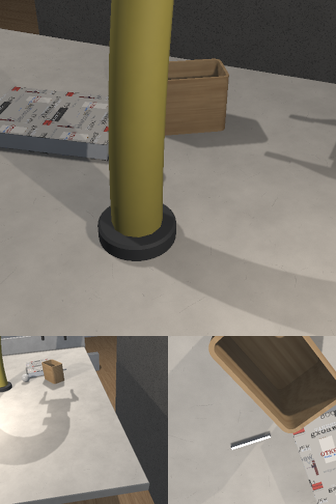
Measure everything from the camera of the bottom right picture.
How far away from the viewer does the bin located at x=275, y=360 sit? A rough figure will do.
31 cm
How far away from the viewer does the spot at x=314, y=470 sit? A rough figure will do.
36 cm
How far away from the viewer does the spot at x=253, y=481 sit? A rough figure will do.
40 cm
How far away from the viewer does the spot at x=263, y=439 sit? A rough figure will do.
36 cm
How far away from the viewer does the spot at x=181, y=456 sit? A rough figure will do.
37 cm
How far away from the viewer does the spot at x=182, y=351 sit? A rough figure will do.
30 cm
